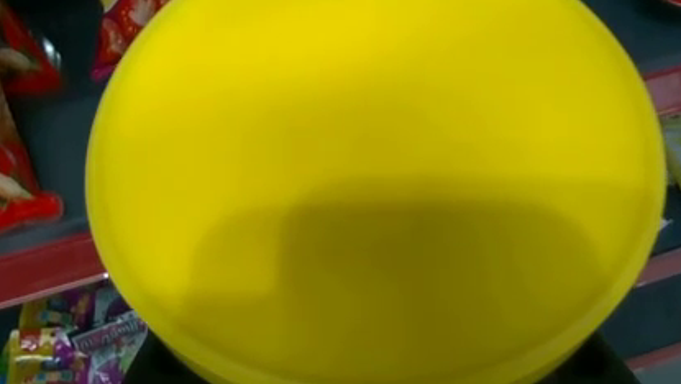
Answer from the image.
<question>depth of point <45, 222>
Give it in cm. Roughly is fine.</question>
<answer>about 36 cm</answer>
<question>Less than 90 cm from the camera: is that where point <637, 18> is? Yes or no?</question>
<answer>yes</answer>
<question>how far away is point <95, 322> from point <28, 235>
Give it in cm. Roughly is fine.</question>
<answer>about 45 cm</answer>
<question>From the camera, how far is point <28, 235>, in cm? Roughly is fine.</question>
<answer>about 35 cm</answer>
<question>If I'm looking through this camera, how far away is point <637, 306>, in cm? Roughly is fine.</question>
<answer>about 115 cm</answer>
